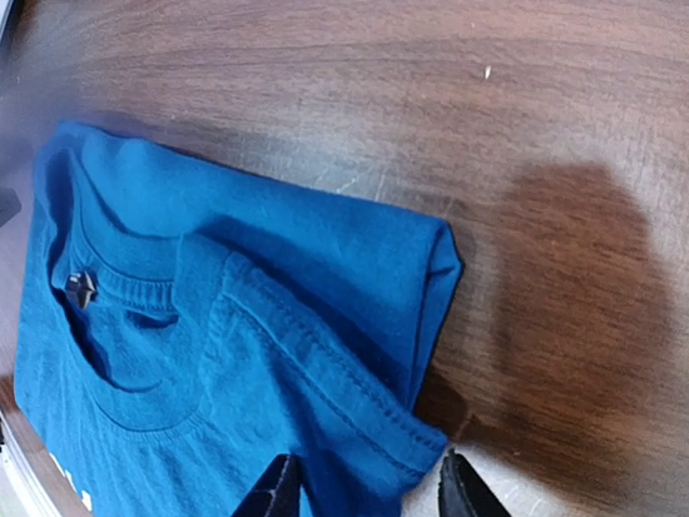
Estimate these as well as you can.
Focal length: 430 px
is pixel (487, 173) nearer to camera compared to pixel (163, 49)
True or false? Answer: True
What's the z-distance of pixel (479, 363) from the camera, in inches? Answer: 4.1 inches
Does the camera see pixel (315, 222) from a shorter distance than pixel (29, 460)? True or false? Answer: True
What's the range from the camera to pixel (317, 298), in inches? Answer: 4.2 inches
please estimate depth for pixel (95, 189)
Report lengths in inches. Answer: 6.5 inches
